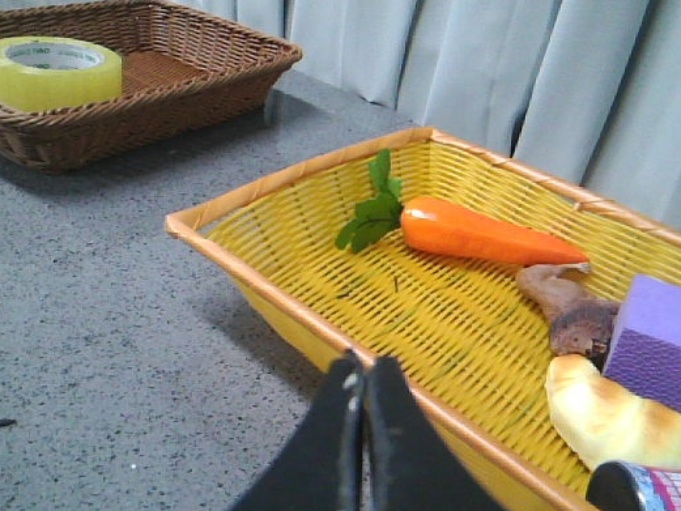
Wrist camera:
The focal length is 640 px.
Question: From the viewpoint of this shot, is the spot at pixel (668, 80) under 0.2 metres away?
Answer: No.

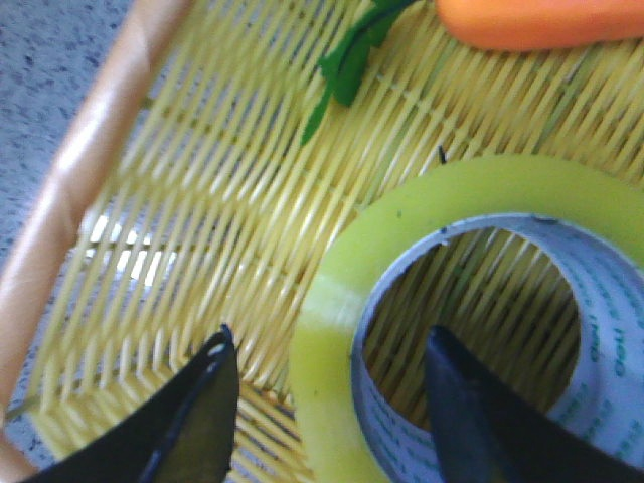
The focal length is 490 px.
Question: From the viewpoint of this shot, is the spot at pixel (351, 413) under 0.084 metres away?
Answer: No.

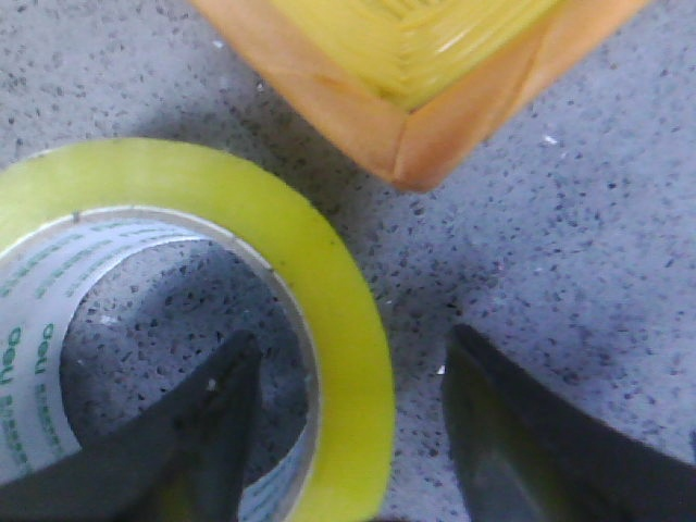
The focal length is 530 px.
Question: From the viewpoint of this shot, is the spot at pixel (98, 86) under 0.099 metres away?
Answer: No.

